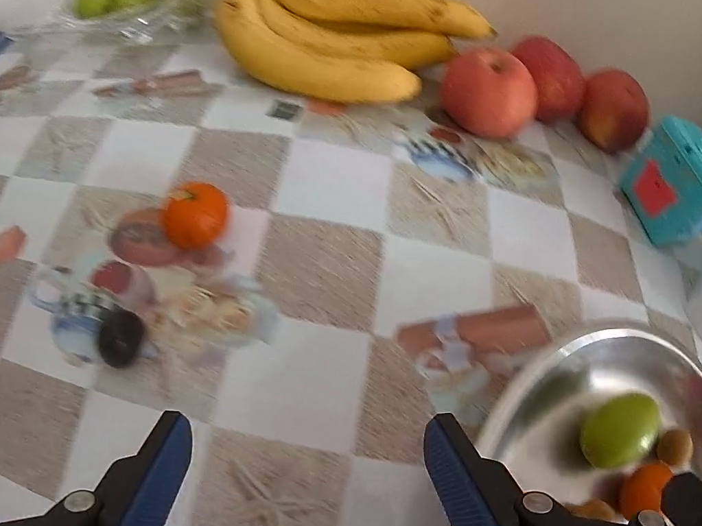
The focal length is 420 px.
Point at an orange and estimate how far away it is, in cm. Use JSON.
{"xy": [195, 210], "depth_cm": 20.1}
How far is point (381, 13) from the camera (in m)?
0.263
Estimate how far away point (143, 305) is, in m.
0.208
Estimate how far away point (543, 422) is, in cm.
18.7
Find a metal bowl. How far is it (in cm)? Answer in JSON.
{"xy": [530, 430], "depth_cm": 18.4}
